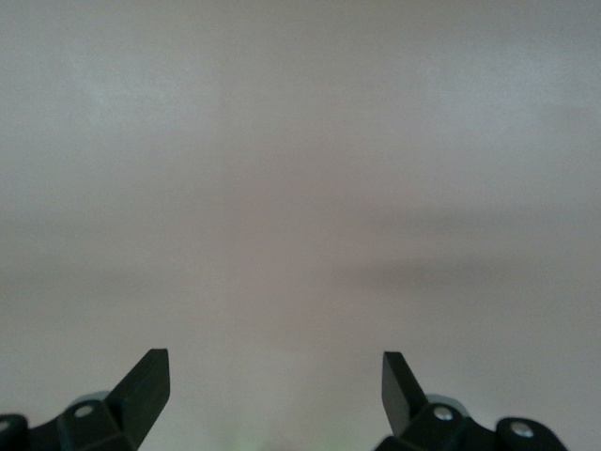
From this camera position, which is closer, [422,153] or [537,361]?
[422,153]

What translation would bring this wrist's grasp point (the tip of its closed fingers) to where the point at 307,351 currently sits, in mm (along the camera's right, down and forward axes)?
(18, 147, 438)

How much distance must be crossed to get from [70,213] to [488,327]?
68.3 cm

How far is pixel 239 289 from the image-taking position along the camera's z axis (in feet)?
1.876

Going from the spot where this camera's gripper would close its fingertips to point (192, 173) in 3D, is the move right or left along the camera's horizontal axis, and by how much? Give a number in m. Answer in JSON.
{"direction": "left", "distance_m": 0.149}

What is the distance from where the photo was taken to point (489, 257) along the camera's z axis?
0.572 metres

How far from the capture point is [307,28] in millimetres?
486

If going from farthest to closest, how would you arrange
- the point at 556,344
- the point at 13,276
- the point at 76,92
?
the point at 556,344
the point at 13,276
the point at 76,92

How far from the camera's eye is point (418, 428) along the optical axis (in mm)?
99

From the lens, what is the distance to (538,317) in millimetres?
600

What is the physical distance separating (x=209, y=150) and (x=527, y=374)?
2.122 ft

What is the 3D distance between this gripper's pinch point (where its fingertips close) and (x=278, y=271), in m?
0.404

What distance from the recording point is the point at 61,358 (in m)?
0.590

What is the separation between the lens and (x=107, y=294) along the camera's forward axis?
56.7 cm

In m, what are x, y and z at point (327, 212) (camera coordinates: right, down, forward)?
(0.037, -0.021, 0.547)

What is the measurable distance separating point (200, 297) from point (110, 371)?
207mm

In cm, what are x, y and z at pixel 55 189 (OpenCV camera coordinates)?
(-36.1, -5.5, 52.6)

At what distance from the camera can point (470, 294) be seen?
0.586 m

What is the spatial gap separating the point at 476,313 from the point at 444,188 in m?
0.219

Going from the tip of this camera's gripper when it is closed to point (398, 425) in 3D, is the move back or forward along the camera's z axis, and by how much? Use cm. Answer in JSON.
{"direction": "back", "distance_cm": 3.9}

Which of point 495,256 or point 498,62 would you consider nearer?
point 498,62

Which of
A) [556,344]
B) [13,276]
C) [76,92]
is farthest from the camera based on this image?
[556,344]

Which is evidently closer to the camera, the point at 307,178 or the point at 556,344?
the point at 307,178

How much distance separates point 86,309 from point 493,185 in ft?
2.164

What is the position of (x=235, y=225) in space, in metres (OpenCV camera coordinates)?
(-0.102, -0.003, 0.547)

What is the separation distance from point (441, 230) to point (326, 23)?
34.1 centimetres

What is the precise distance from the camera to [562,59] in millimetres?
506
